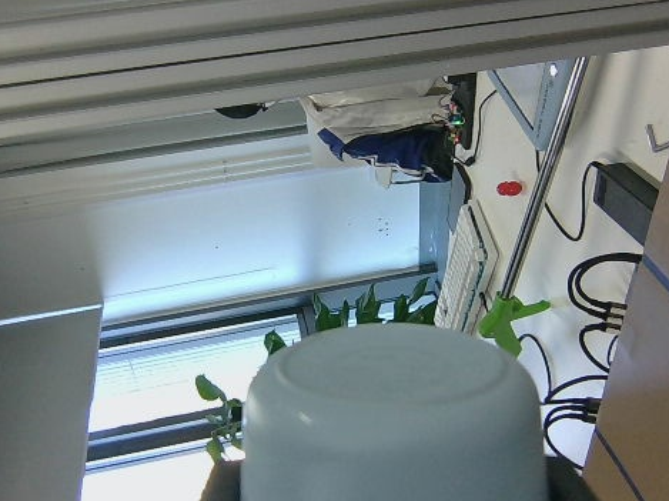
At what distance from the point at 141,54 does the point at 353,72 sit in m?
0.122

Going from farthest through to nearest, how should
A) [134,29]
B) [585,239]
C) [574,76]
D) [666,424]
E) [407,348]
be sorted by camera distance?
[585,239] > [574,76] > [666,424] > [134,29] > [407,348]

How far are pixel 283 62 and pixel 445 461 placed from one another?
320 mm

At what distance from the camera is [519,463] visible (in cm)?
11.4

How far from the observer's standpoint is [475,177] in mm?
1190

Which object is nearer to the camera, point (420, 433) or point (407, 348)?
point (420, 433)

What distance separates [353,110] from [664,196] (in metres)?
1.090

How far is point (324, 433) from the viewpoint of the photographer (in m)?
0.108

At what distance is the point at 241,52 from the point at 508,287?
0.625 metres

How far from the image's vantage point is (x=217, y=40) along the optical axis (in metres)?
0.374

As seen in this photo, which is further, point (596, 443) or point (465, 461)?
point (596, 443)

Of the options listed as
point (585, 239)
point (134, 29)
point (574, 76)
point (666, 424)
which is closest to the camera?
point (134, 29)

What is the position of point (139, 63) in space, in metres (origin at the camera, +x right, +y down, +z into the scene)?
(-0.109, -0.105, 0.372)

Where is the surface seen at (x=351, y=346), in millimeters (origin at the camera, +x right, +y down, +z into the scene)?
(3, 19, 135)

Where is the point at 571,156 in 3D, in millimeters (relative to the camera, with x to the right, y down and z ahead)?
(299, -119, 835)

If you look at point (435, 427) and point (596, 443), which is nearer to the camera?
point (435, 427)

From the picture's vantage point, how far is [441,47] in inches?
15.86

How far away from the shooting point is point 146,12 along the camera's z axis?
1.191 feet

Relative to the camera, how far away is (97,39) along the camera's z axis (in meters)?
0.364

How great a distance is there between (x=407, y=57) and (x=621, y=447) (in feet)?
1.622

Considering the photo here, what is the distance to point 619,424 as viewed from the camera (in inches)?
26.66

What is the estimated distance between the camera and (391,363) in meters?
0.127

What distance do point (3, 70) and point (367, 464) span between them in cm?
34.2
